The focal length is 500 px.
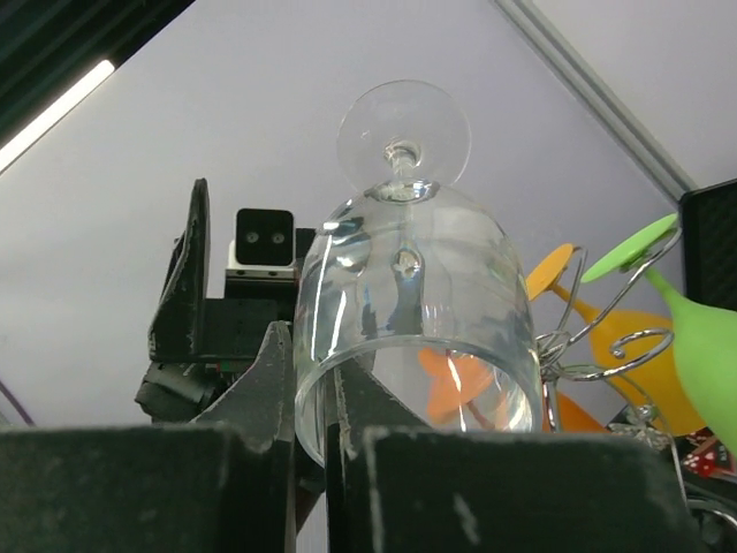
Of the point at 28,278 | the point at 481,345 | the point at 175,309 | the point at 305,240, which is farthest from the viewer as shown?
the point at 28,278

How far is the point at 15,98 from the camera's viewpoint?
219.6cm

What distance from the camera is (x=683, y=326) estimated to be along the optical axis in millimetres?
365

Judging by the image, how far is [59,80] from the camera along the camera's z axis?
231.8 centimetres

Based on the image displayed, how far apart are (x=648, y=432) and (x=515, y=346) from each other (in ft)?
2.079

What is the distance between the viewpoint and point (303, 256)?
0.347m

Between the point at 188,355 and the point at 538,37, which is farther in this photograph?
the point at 538,37

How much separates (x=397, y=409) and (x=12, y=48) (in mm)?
2639

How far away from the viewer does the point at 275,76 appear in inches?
29.86

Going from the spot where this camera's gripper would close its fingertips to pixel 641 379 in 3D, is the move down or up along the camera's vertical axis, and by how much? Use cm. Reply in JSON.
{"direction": "down", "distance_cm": 6.5}

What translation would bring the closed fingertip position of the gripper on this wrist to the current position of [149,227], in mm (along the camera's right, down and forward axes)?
(-321, -93, 586)

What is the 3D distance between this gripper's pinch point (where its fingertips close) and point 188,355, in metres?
0.099

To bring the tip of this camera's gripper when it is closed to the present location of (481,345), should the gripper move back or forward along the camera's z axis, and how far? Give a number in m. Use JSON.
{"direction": "back", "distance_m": 0.038}

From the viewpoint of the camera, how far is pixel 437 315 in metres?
0.111

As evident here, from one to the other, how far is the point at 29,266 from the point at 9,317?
8.4 cm

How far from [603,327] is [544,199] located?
39.3 centimetres

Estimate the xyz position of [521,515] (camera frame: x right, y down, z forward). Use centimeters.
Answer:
(0.9, 1.5, 3.2)

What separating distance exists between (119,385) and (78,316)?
12.3cm

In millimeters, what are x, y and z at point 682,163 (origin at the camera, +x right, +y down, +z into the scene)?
(459, -167, 779)

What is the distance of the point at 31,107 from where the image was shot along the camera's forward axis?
2312 millimetres

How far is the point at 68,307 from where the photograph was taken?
72.0cm

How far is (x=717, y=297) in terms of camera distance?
71.7 centimetres

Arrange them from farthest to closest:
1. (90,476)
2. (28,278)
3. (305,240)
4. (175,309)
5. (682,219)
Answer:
(682,219)
(28,278)
(305,240)
(175,309)
(90,476)

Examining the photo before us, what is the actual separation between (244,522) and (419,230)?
0.097m

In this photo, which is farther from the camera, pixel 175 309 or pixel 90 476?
pixel 175 309

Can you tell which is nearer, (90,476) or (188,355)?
(90,476)

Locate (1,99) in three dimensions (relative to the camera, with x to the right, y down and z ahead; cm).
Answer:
(-169.9, -82.2, 213.3)
